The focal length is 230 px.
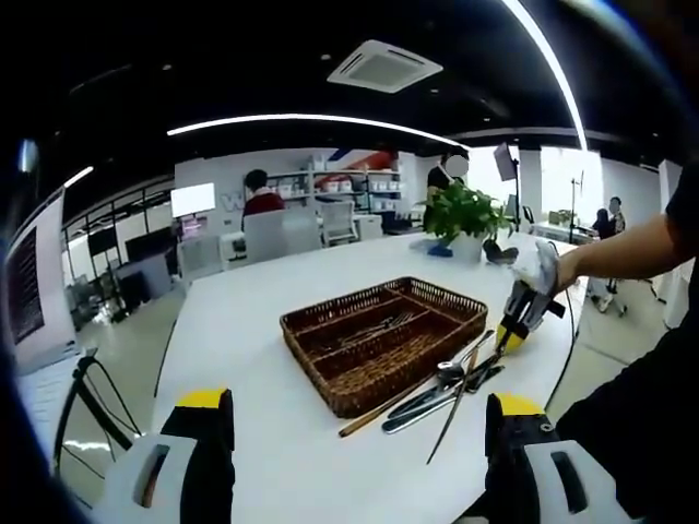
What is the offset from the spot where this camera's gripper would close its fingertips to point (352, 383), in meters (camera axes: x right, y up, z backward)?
(-0.013, -0.101, -0.199)

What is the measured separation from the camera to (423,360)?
317 millimetres

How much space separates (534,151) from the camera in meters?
2.991

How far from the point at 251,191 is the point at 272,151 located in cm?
307.7

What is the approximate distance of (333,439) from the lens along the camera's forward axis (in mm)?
235

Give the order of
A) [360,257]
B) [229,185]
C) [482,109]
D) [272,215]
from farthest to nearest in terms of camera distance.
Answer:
[229,185] → [482,109] → [272,215] → [360,257]

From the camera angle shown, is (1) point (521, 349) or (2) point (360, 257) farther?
(2) point (360, 257)

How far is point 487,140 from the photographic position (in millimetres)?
3586

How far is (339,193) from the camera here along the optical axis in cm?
486.8

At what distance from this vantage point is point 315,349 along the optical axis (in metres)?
0.398

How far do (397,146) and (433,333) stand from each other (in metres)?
5.793

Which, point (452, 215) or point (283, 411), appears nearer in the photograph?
point (283, 411)

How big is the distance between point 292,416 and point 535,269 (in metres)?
0.411

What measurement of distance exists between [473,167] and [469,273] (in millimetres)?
4701

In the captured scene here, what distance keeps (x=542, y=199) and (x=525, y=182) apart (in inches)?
19.30

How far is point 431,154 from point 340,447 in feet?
21.098

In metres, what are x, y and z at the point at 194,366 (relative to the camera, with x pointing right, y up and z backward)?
(-0.339, -0.169, -0.354)

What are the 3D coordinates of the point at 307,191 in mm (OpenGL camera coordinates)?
(-1194, 1968, -4636)

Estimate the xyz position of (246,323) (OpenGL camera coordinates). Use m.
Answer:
(-0.291, -0.104, -0.521)

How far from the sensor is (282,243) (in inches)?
48.18

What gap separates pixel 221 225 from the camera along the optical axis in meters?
4.105

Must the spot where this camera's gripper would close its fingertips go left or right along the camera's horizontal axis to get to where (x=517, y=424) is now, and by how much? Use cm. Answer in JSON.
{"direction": "right", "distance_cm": 5.9}

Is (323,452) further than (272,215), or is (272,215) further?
(272,215)

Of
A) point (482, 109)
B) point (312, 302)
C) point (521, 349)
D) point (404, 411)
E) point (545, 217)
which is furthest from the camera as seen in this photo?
point (545, 217)

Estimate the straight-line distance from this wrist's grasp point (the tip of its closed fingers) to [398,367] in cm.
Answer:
18.4

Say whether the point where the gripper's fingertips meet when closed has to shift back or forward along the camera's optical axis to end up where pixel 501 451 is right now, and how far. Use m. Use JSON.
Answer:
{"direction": "back", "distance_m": 0.074}

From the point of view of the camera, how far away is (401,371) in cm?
29.5
